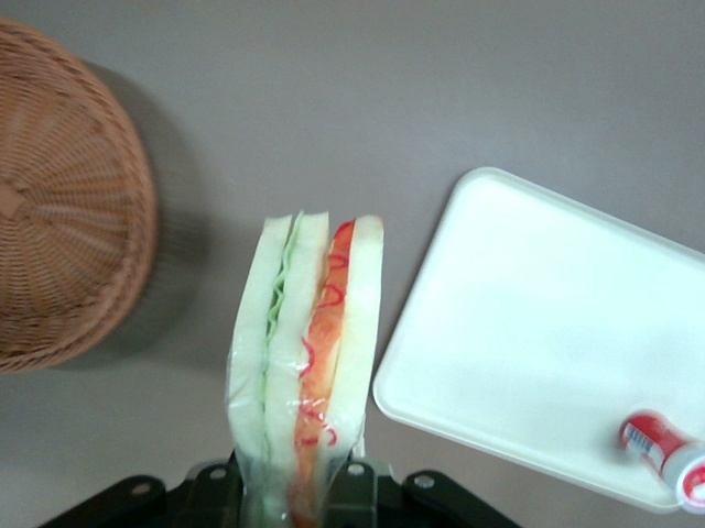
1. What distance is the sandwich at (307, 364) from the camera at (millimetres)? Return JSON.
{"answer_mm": 122}
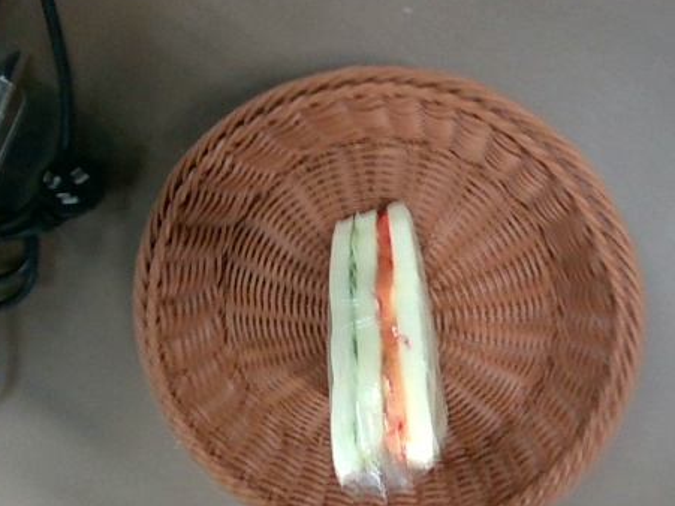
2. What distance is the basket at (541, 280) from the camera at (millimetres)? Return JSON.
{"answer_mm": 344}
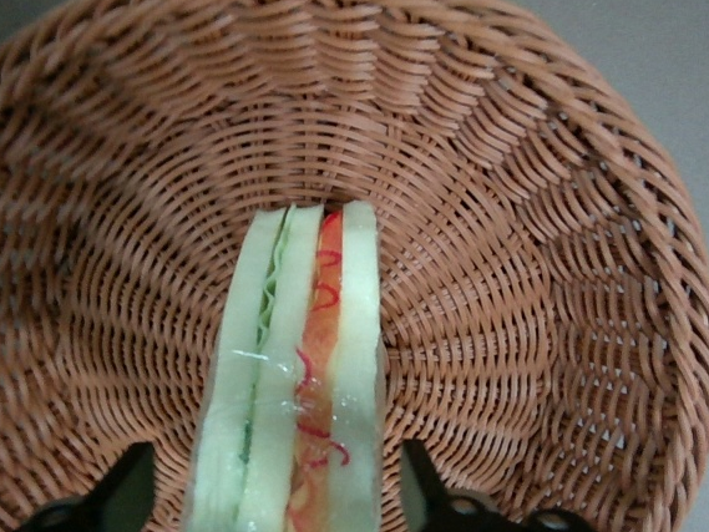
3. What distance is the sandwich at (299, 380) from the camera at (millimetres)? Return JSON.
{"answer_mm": 142}
